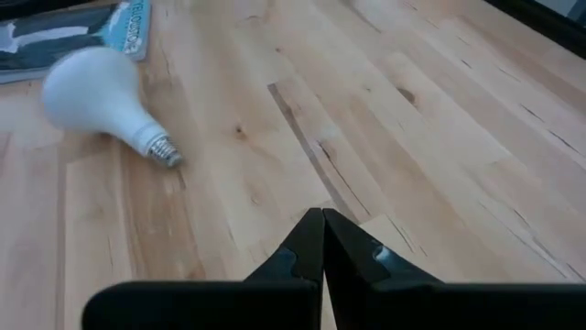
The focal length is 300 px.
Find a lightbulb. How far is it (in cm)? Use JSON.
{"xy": [101, 96], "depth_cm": 26.5}
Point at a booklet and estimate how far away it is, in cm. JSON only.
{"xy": [63, 37], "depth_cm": 41.2}
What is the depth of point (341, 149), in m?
0.289
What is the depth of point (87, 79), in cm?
25.9
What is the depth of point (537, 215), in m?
0.242
